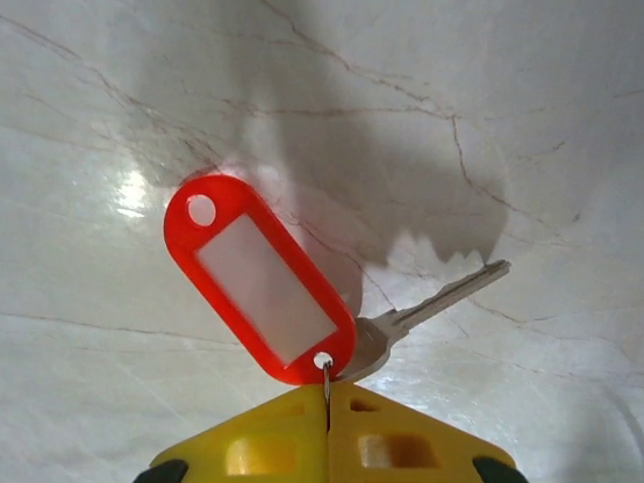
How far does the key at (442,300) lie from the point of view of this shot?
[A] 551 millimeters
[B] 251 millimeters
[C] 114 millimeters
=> [C] 114 millimeters
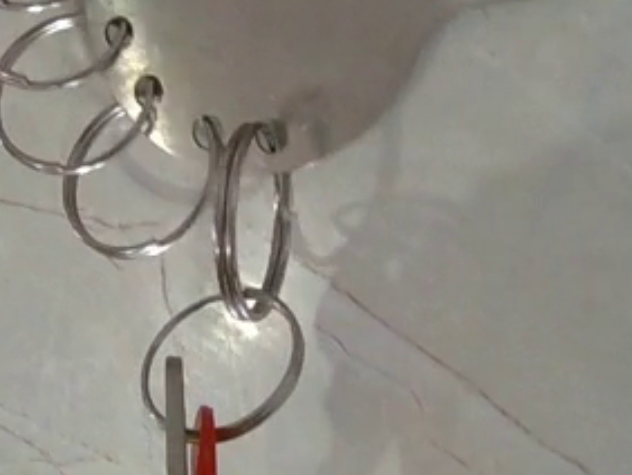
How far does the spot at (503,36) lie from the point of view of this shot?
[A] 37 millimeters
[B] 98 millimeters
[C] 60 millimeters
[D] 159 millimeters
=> [B] 98 millimeters
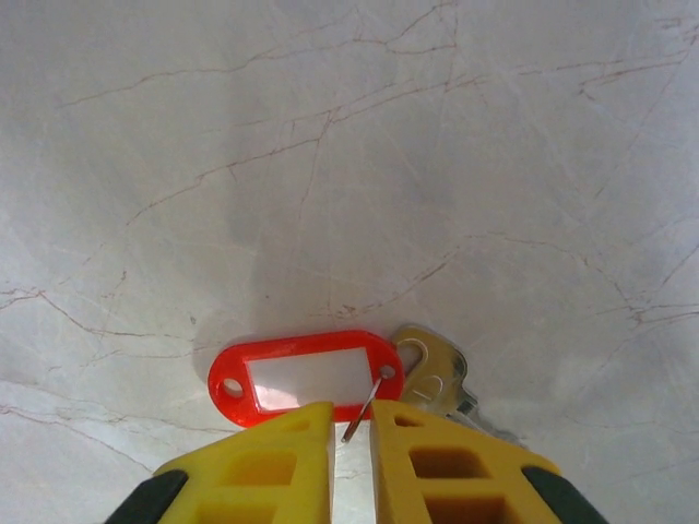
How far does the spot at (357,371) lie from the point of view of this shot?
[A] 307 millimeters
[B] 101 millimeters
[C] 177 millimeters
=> [B] 101 millimeters
